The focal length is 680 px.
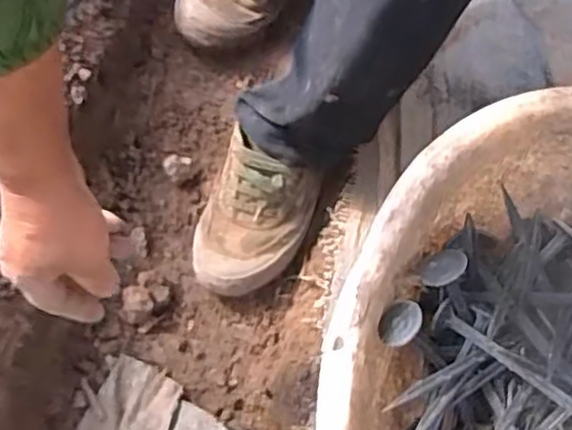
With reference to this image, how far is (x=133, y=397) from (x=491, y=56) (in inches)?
19.45

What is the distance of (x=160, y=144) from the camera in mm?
812

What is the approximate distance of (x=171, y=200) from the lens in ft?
2.58

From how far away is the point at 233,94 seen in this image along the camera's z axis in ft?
2.84

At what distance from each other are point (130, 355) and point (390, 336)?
353mm

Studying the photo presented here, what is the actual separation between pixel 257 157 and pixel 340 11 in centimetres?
23.3

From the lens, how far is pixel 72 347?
25.94 inches

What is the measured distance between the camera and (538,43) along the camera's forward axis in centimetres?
68.1

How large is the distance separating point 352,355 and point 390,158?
0.35 m

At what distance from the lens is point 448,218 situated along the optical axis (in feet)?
1.55

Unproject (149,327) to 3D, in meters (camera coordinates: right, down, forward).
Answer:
(-0.126, 0.113, 0.707)

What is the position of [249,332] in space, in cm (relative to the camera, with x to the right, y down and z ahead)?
(-3.3, 12.5, 73.2)

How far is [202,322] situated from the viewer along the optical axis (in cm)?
73.6

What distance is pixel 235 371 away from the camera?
2.339 ft

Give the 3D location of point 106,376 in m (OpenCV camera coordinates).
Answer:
(-0.159, 0.153, 0.677)

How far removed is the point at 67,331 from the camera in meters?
0.65

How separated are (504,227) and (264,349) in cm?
31.7

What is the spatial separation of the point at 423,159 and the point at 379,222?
4.9 centimetres
